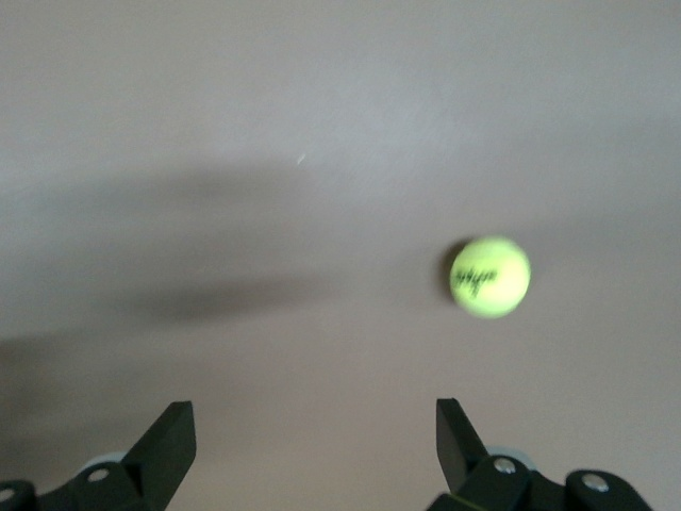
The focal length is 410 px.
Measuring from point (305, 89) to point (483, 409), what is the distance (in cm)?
36.6

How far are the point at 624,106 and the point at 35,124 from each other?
51.6 cm

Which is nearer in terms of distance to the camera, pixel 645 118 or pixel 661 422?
pixel 645 118

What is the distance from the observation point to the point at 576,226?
15.91 inches

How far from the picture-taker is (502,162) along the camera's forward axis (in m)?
0.382

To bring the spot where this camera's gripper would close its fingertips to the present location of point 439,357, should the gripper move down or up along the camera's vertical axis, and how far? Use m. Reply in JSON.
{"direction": "down", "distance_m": 0.042}

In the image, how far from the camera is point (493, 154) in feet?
1.244

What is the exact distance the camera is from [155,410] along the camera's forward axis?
0.396m

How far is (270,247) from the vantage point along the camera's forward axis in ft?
1.229

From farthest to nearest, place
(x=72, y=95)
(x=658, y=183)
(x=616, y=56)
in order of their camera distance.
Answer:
(x=658, y=183) → (x=616, y=56) → (x=72, y=95)

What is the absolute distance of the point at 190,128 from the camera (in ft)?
1.131

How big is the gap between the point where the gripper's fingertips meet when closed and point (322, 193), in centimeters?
23.7

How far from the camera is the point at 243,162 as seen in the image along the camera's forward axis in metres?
0.356

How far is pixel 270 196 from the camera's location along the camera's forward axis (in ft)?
1.196

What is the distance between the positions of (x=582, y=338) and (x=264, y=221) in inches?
13.80

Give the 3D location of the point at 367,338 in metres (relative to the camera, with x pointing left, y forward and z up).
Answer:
(-0.024, 0.405, -0.079)

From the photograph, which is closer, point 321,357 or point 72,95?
point 72,95

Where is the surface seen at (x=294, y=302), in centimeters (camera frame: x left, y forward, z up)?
(4.6, 38.8, -4.3)

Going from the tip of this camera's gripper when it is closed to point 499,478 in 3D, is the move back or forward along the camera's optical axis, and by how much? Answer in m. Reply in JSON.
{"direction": "back", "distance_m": 0.065}

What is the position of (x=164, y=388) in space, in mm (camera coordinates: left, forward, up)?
(171, 392, -125)

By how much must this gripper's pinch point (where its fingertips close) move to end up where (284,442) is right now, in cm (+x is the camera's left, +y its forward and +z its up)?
(4.9, 25.6, -13.0)

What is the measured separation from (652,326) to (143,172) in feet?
1.746

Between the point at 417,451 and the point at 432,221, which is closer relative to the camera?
the point at 432,221

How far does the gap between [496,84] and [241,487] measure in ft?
1.532

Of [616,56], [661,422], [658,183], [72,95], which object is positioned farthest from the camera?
[661,422]

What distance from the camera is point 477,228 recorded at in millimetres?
393

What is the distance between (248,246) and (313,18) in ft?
0.655
